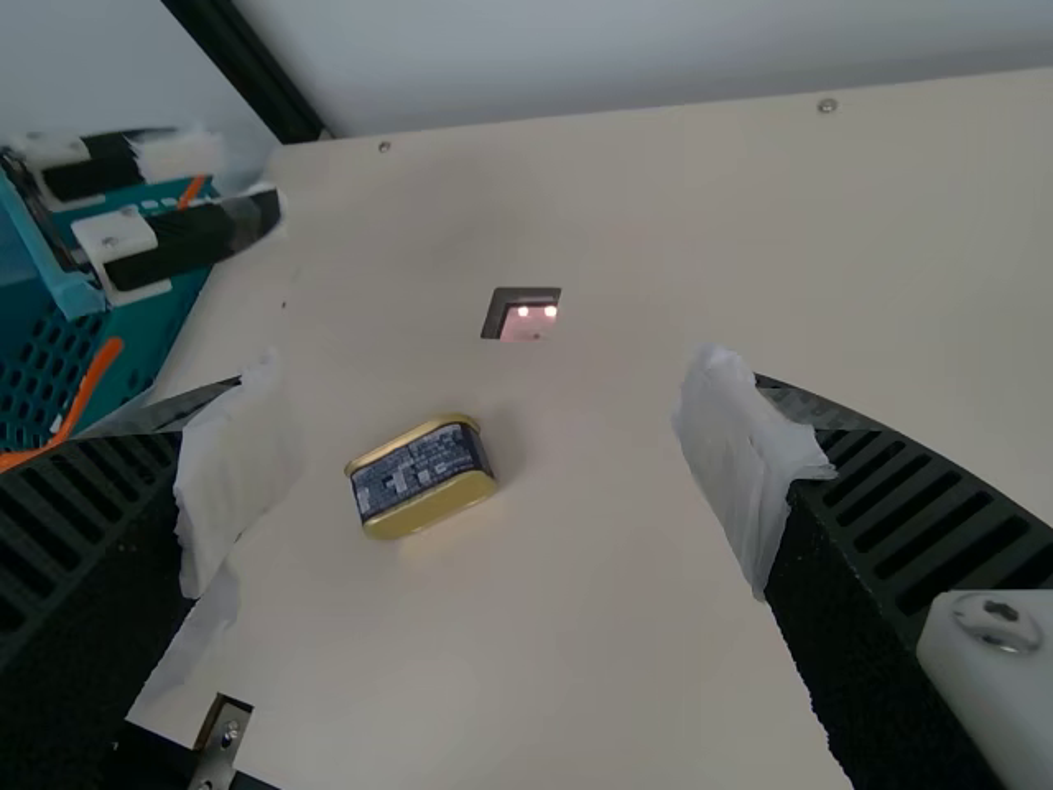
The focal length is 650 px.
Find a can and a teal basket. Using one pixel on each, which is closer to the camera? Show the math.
Can: at (430, 473), depth ≈ 44.0 cm
Teal basket: at (50, 346), depth ≈ 64.9 cm
Compare the depths: 44.0 < 64.9
Closer to the camera: can
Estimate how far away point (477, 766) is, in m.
0.40
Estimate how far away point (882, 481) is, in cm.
8.1
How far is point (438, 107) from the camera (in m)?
0.70
